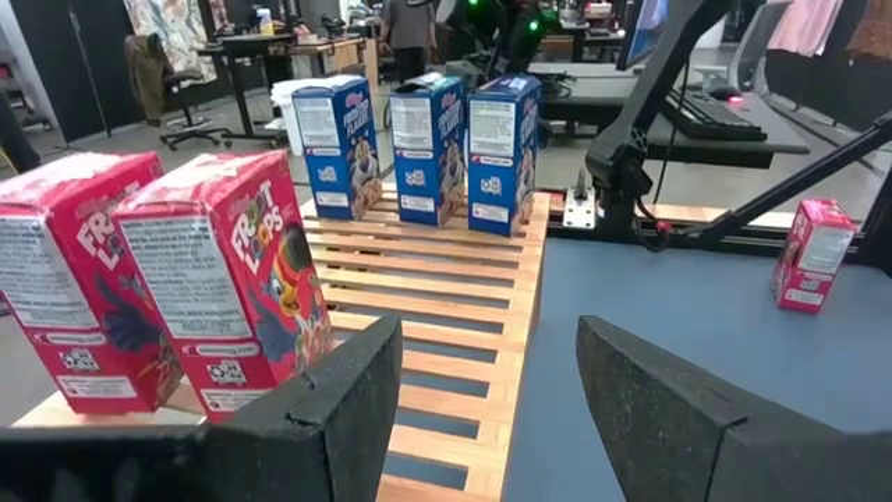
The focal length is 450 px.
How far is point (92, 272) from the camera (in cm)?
19.6
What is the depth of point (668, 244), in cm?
71.3
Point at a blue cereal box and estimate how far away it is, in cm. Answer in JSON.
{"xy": [332, 102], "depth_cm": 37.8}
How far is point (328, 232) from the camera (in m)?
0.42
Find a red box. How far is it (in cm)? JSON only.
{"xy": [212, 225], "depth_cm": 16.4}
